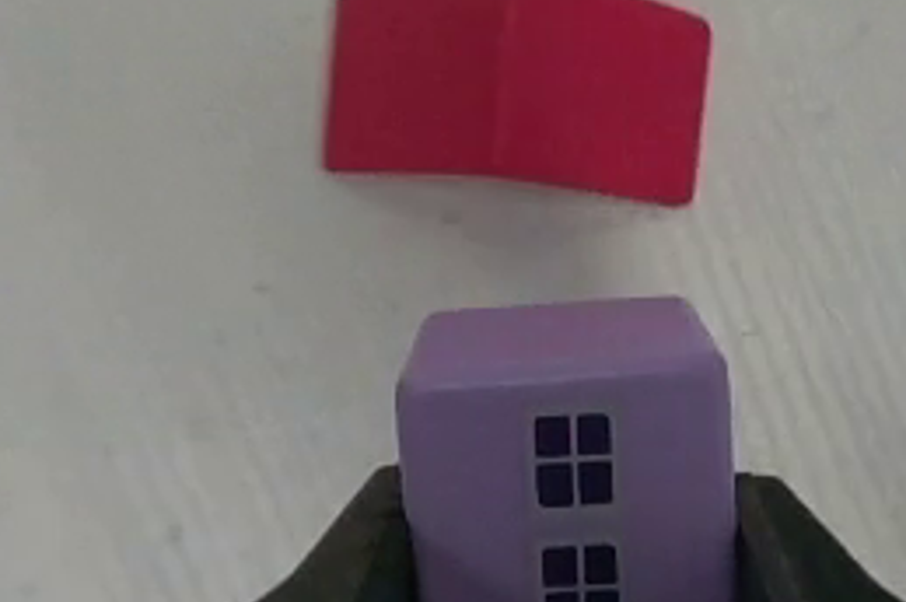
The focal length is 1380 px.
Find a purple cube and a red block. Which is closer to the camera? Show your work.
Purple cube: pixel (568, 481), depth ~ 12.6 cm
Red block: pixel (498, 68), depth ~ 18.2 cm
Comparison: 12.6 < 18.2
Closer: purple cube
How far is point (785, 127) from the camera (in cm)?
21.2
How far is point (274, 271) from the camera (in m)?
0.211
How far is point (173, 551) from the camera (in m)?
0.210
